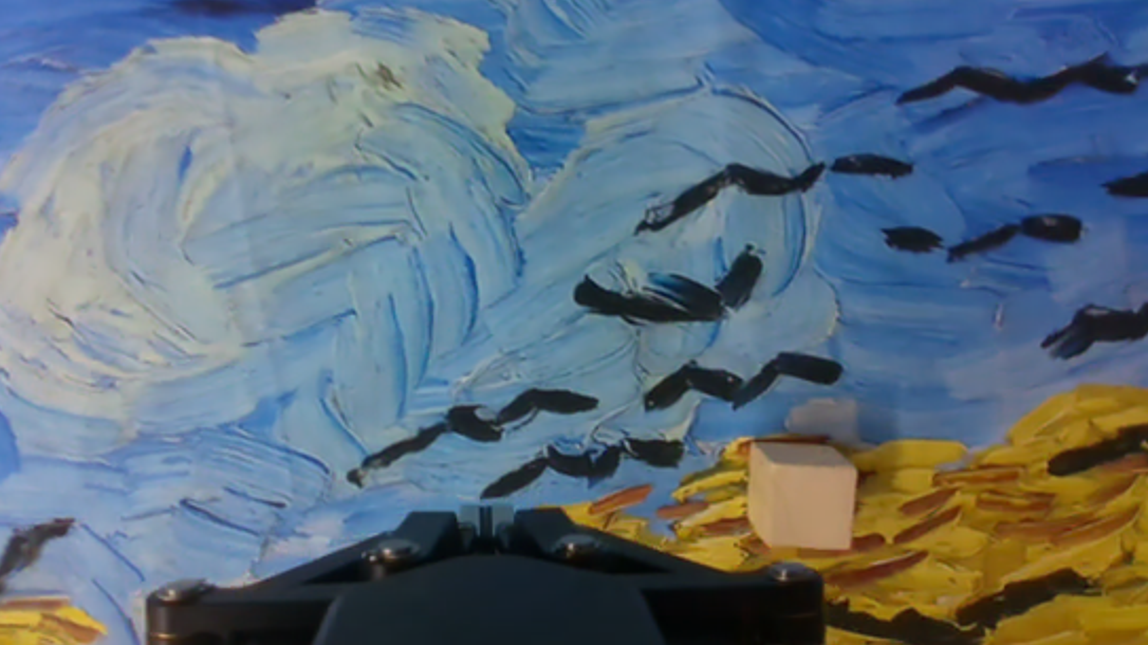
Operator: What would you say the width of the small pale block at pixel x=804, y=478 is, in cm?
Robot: Something like 3.6 centimeters.
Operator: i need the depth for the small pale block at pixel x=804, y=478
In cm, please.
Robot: Around 33.9 centimeters.
